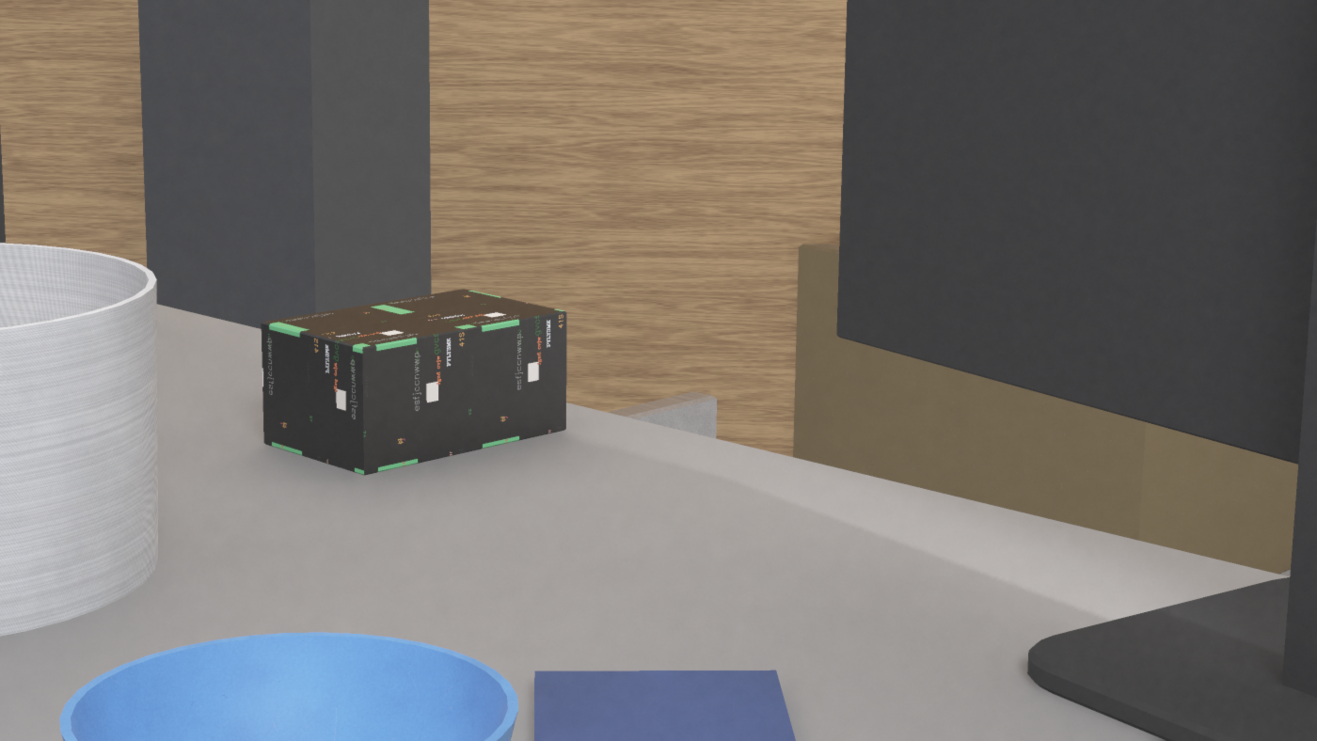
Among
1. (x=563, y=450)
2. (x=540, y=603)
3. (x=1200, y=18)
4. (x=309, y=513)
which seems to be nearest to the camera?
(x=1200, y=18)

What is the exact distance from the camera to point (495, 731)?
674mm

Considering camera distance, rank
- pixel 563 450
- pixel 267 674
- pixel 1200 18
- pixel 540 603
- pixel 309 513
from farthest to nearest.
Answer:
pixel 563 450
pixel 309 513
pixel 540 603
pixel 1200 18
pixel 267 674

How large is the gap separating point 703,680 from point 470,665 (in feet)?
0.43

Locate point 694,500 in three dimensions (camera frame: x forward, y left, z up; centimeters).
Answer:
(107.7, -1.6, -5.8)

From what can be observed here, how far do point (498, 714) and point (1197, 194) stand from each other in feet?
1.09

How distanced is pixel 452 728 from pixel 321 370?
0.42m

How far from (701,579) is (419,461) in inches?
8.44

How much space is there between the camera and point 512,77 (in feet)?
11.42

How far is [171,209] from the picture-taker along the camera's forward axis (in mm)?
2795

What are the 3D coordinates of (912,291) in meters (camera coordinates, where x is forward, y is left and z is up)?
(0.999, -0.105, 0.033)

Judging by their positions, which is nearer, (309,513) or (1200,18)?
(1200,18)

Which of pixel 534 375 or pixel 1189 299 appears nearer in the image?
pixel 1189 299

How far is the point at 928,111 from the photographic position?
0.98m

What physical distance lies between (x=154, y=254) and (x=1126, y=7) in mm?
2091

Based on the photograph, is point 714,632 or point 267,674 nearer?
point 267,674

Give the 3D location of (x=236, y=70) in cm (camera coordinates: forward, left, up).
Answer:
(267.2, 46.6, 33.2)

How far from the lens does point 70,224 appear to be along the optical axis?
354.2cm

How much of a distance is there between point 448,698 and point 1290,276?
32.9cm

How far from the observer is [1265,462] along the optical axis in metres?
3.42

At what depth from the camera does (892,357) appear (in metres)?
3.44

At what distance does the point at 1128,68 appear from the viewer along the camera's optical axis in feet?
2.91

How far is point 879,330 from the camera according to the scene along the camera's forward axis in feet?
3.34
